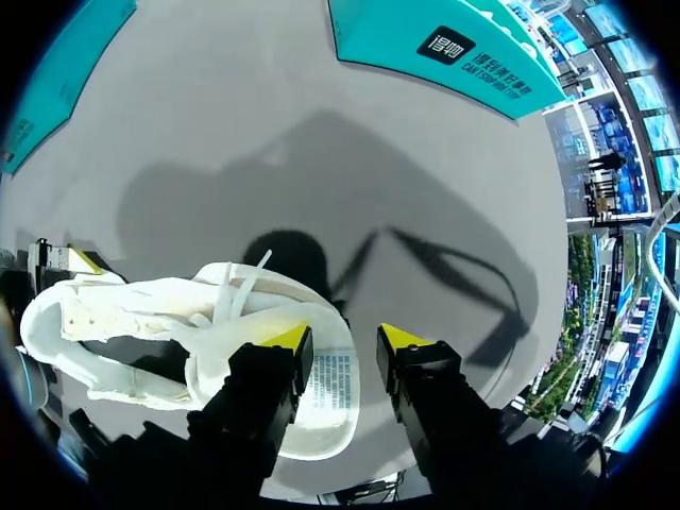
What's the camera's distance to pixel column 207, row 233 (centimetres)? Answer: 16.4 centimetres
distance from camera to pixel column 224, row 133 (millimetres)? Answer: 166 millimetres
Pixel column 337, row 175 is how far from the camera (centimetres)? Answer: 19.7 centimetres
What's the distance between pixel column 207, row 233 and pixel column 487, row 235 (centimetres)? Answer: 31.8 centimetres
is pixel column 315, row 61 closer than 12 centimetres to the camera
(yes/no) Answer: No
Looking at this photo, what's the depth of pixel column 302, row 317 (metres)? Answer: 0.134 metres
